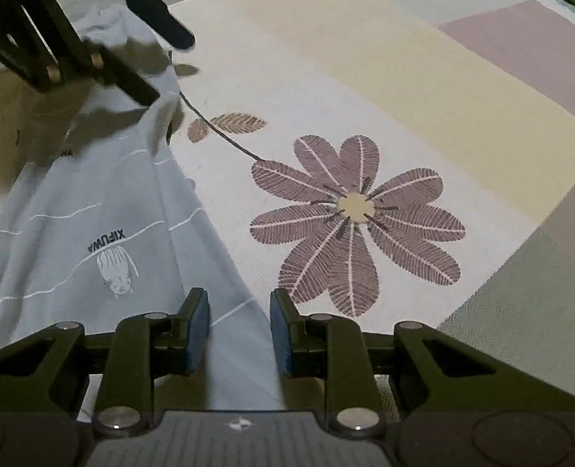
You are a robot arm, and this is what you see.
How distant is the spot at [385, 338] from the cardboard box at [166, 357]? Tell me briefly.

No cardboard box in view, so I can't say.

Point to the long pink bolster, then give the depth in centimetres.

The camera can't see the long pink bolster from here.

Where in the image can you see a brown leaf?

[227, 124]

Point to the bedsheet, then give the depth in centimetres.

[417, 51], 27.6 centimetres

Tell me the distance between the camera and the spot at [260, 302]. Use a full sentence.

The z-distance from the camera to the spot at [260, 302] is 16.3 centimetres.

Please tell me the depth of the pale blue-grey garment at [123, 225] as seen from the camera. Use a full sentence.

The pale blue-grey garment at [123, 225] has a depth from the camera of 16.4 centimetres.

